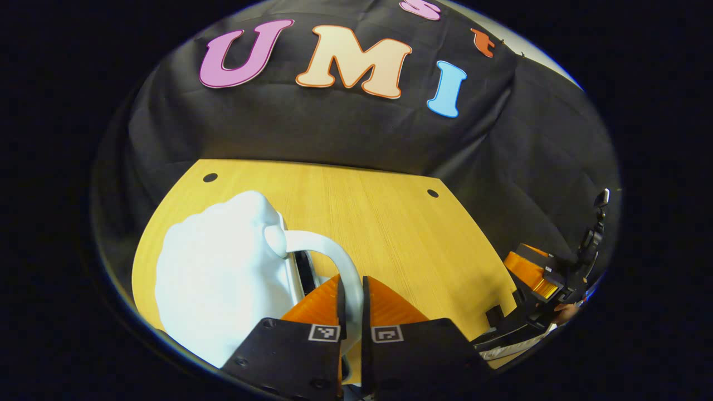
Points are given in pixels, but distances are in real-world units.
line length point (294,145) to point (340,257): 545 millimetres.
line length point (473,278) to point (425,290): 184 millimetres.
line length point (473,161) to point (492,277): 576 millimetres.
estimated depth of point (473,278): 382 millimetres.
